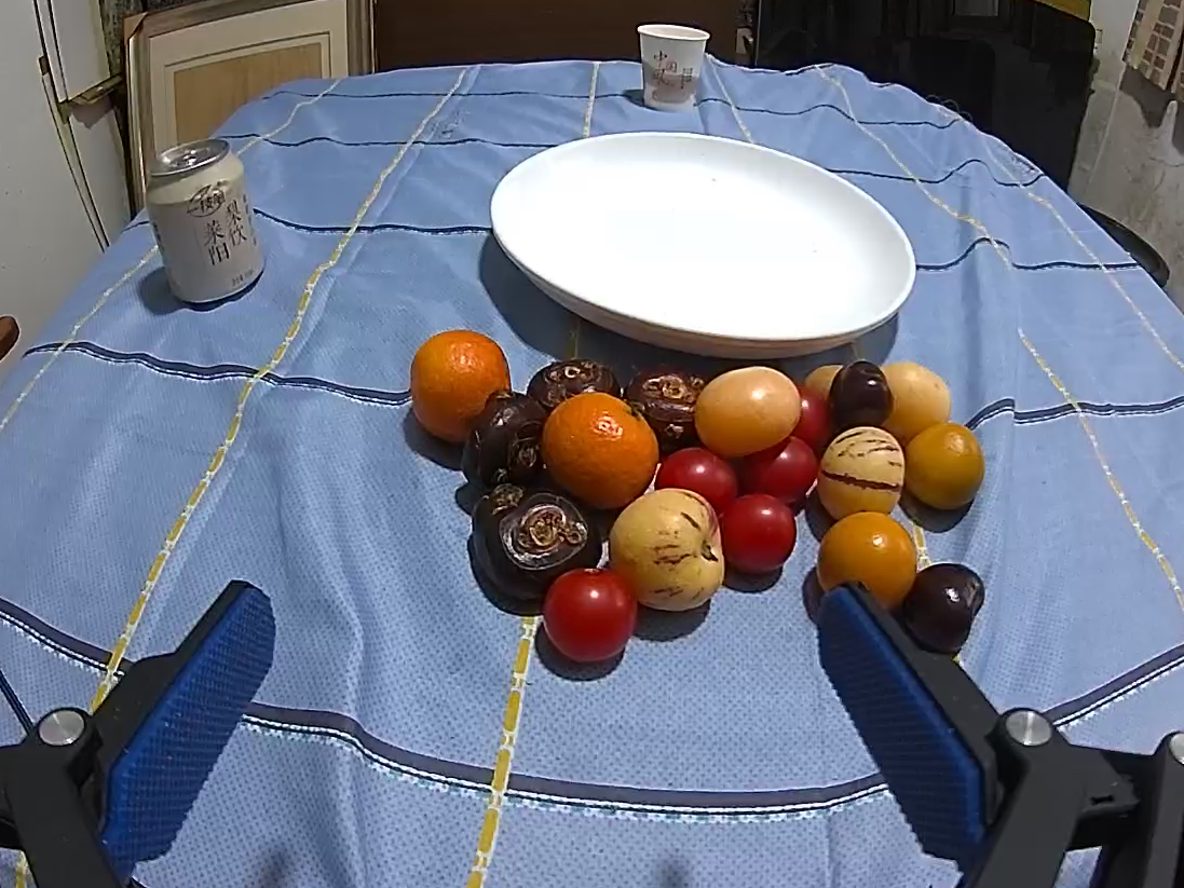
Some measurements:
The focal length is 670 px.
Operator: For an observer way out past the paper cup and the round red tomato near <586, 610>, facing the camera, which would be the foreground object, the round red tomato near <586, 610> or the paper cup?
Robot: the paper cup
Operator: Moving at the same steady speed straight from the camera, which could the gripper reach last, the round red tomato near <586, 610> or the paper cup?
Robot: the paper cup
Operator: Sorting the paper cup and the round red tomato near <586, 610> by pixel row counted from the top, smallest first, which ends up first in the list: the paper cup or the round red tomato near <586, 610>?
Robot: the paper cup
